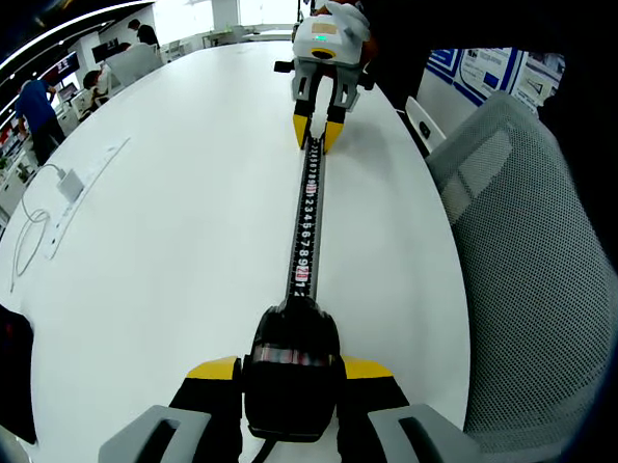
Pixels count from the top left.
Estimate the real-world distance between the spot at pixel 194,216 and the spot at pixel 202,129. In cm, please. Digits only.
20.5

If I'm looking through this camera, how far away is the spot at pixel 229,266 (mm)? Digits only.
193

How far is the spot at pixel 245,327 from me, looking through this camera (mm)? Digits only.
164

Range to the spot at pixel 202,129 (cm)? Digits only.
32.7

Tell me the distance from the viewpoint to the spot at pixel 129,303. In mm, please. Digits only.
159

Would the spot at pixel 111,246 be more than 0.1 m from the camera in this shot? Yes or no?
Yes.

